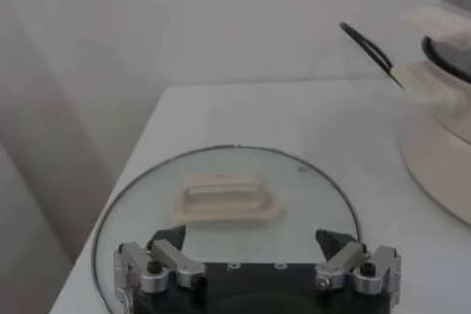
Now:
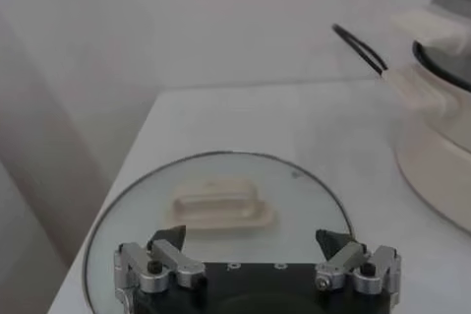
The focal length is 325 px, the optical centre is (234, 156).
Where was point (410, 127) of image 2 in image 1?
[417, 123]
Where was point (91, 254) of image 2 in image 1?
[100, 242]
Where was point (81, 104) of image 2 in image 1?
[87, 97]
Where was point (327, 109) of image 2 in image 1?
[333, 106]
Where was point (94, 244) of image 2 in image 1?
[103, 233]
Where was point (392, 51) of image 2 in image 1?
[398, 50]
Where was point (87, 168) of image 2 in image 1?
[91, 161]
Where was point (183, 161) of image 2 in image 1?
[190, 154]
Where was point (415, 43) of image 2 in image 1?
[425, 40]
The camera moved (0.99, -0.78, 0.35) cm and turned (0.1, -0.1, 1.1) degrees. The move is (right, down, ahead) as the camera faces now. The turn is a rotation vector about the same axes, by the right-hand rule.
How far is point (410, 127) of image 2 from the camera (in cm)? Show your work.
In image 1: (417, 123)
Lens distortion: small
With the camera's turn undone = (417, 123) rotated by (-0.1, 0.1, -1.1) degrees = (417, 120)
Parallax in x = 417 - 410 = 7 px, too small to triangulate
Estimated depth: about 37.8 cm
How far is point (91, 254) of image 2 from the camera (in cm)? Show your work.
In image 1: (100, 242)
Lens distortion: small
With the camera's turn undone = (100, 242) rotated by (-0.1, 0.1, -1.1) degrees = (102, 245)
Parallax in x = 102 - 91 = 11 px
Pixels from centre = 102 - 234 = -132 px
Depth = (focal length * move right - pixels from centre * move ahead) / parallax = (325 * 0.99 - (-132) * 0.35) / 11 = (321.75 - (-46.2)) / 11 = 367.95 / 11 = 33.4 cm
